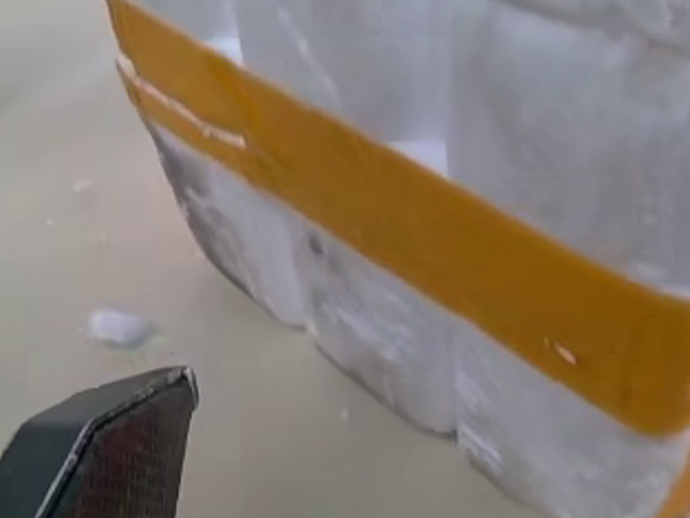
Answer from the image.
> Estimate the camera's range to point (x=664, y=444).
about 20.9cm
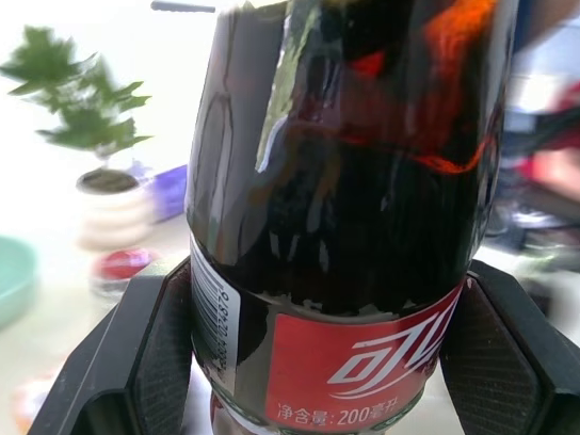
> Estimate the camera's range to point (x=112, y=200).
about 51.8cm
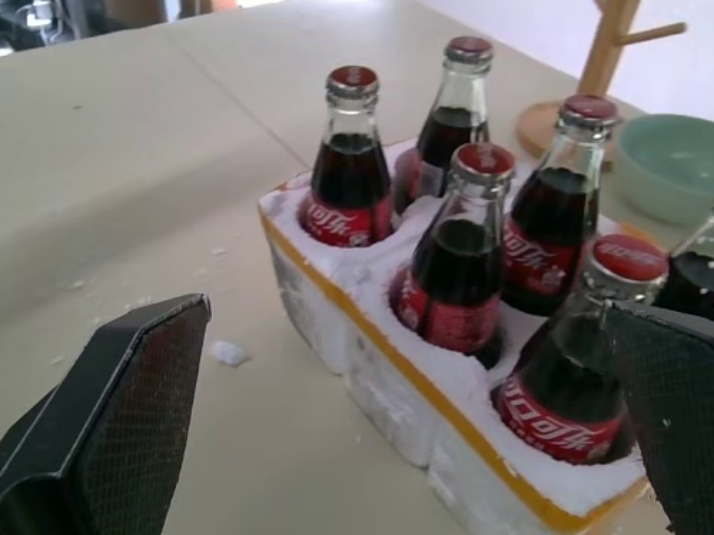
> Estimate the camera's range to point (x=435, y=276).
about 27.3cm
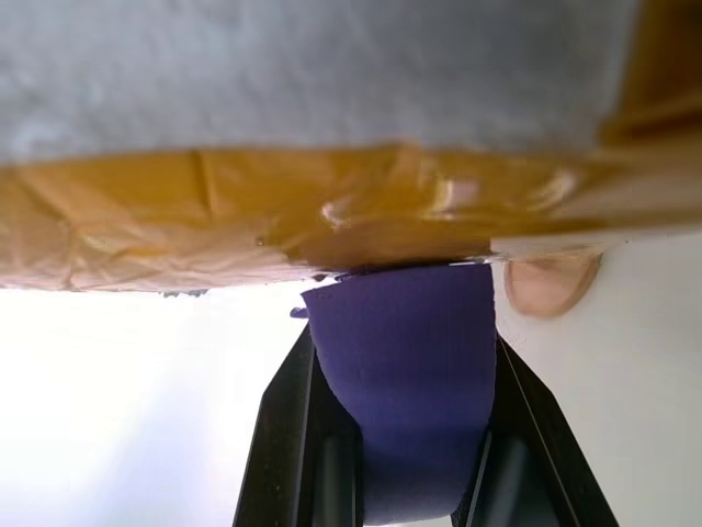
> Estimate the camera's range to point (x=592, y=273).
about 41.3cm
